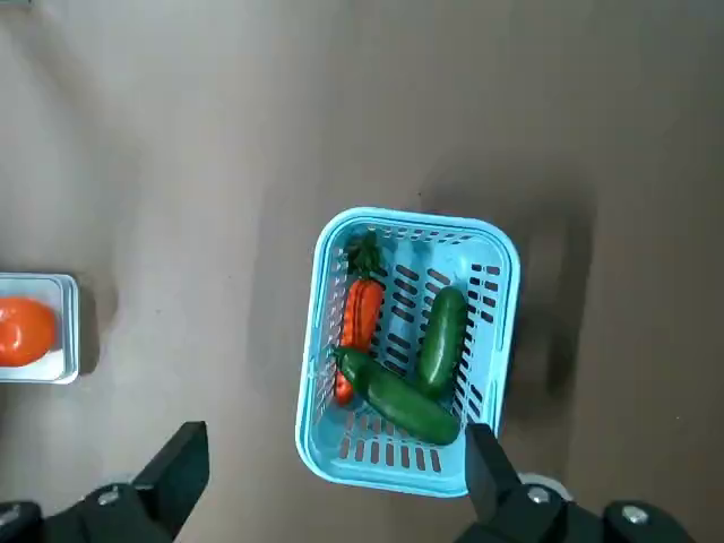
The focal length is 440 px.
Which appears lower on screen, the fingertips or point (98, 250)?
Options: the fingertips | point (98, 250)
the fingertips
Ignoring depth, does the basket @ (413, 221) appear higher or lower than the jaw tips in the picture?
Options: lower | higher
higher
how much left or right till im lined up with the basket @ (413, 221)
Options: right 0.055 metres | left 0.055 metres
right 0.055 metres
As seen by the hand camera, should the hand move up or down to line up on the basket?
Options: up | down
up
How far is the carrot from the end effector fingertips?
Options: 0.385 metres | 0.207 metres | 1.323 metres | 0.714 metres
0.385 metres
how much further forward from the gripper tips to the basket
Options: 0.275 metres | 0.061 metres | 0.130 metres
0.275 metres
